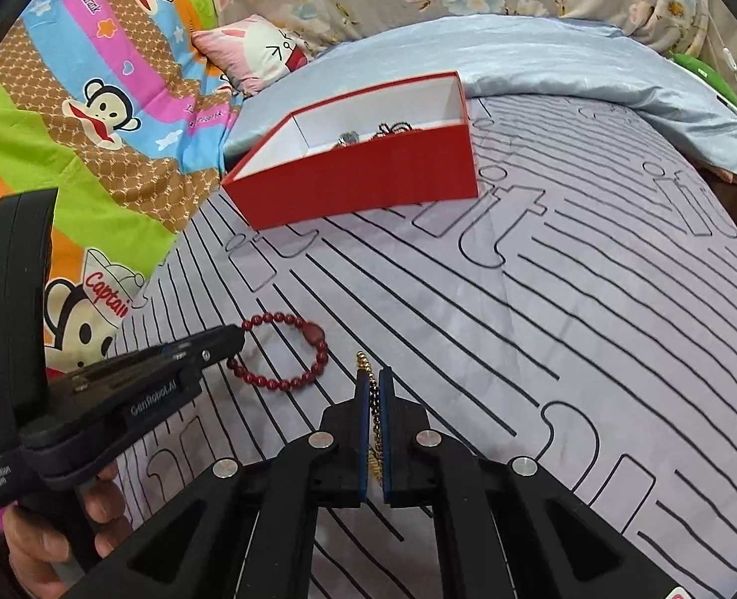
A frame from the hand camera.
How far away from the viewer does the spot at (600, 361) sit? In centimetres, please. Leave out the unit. 13
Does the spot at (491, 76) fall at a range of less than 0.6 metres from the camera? Yes
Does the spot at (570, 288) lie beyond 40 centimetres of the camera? No
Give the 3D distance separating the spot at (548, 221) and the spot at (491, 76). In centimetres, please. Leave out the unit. 29
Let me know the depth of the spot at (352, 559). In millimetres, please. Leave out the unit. 110
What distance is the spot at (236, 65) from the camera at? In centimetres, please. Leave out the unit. 70
